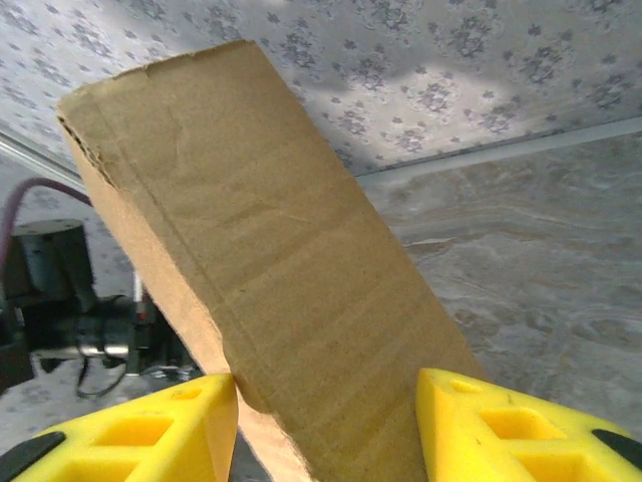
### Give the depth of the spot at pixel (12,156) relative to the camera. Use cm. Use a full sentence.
The z-distance from the camera to the spot at pixel (12,156) is 72.5 centimeters.

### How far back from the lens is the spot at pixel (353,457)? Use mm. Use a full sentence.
Looking through the camera, the spot at pixel (353,457) is about 85 millimeters away.

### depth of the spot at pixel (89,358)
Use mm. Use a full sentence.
The estimated depth of the spot at pixel (89,358) from the camera is 353 millimeters.

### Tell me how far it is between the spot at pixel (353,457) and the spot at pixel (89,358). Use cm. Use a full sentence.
The spot at pixel (89,358) lies at a distance from the spot at pixel (353,457) of about 35.1 centimeters.

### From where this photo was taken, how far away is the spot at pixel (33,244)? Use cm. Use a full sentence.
The spot at pixel (33,244) is at a depth of 31.5 centimeters.

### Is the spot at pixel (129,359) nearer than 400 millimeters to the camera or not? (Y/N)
Y

